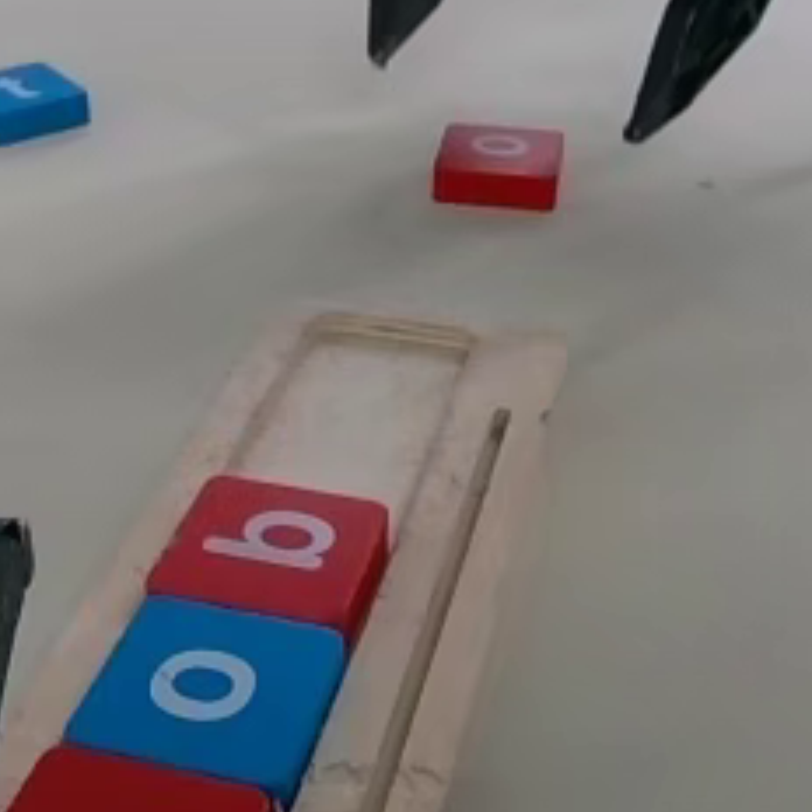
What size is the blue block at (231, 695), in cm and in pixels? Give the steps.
Real span ≈ 3.3 cm
Opposite edges: (111, 659), (322, 722)
Span in the image = √((322 - 111)² + (722 - 659)²) = 220 px
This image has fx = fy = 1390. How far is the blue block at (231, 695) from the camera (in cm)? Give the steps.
Depth = focal length · real span / span in the image = 1390 · 3.3 / 220 = 20.9 cm
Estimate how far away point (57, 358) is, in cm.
29.8
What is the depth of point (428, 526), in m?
0.244
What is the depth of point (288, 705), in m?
0.196
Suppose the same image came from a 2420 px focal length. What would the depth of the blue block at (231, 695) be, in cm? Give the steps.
Depth = focal length · real span / span in the image = 2420 · 3.3 / 220 = 36.3 cm
